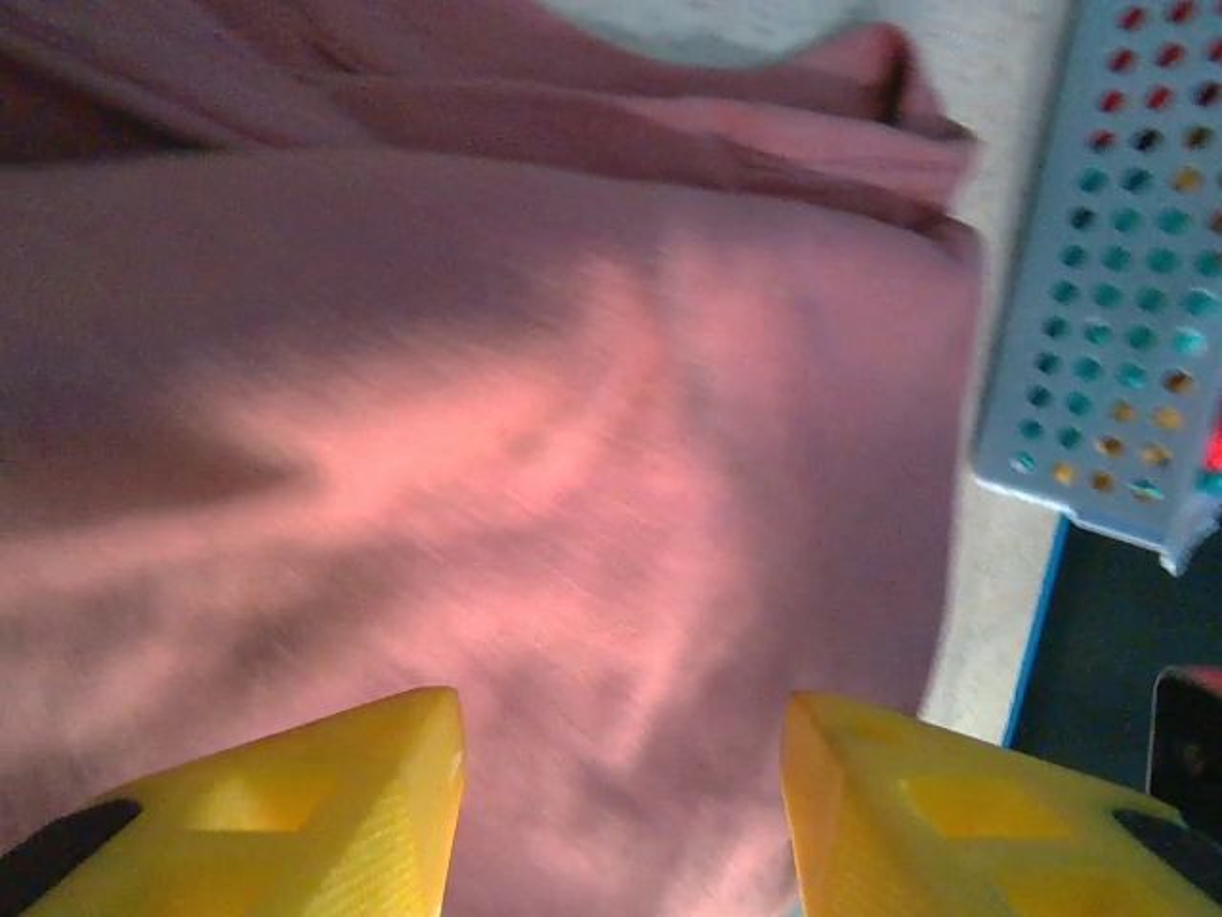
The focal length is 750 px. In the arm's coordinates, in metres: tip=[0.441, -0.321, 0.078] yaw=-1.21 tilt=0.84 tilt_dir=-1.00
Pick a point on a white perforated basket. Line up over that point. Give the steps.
White perforated basket: at (1117, 287)
Spot straight below the gripper: (391, 588)
Gap right in the picture ≈ 0.295 m
Gap up in the picture ≈ 0.034 m
Picture right, in the arm's axes = (cos(yaw), sin(yaw)) = (cos(-1.21), sin(-1.21)) = (0.353, -0.936)
Picture up, in the arm's axes = (-sin(yaw), cos(yaw)) = (0.936, 0.353)
Move = gap right * picture right + gap up * picture up = 0.295 * (0.353, -0.936) + 0.034 * (0.936, 0.353) = (0.136, -0.264) m
Goal = tip + move = (0.441, -0.321) + (0.136, -0.264) = (0.577, -0.585) m
Length of the move = sqrt(0.136^2 + (-0.264)^2) = 0.297 m
Lined up before moving (within 0.02 m)? 0.297 >= 0.02, so no
